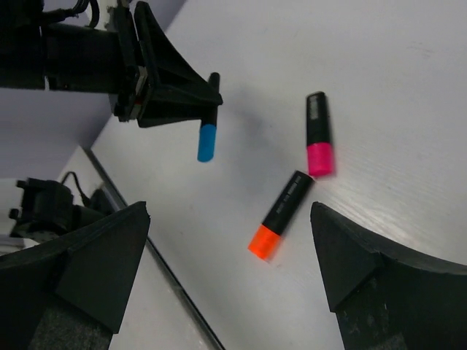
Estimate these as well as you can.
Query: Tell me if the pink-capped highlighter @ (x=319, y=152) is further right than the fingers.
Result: yes
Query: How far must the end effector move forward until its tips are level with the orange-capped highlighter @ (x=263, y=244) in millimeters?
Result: 58mm
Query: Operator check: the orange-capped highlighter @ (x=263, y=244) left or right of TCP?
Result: right
